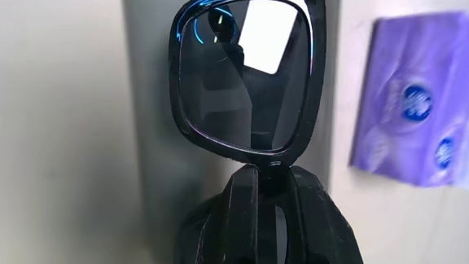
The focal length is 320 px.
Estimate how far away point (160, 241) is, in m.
0.176
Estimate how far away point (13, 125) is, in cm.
12.4
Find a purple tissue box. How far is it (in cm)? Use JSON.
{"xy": [427, 57], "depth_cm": 21.5}
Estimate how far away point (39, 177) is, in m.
0.134
